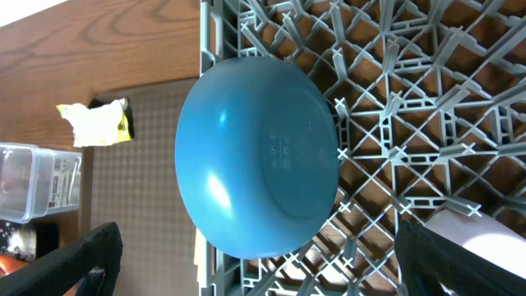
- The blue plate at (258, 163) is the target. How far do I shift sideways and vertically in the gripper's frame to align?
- The gripper should go 0.002 meters to the left and 0.022 meters down.
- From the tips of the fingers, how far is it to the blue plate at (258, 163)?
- I estimate 0.105 meters.
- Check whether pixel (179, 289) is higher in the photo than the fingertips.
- No.
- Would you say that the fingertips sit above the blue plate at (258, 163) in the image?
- No.
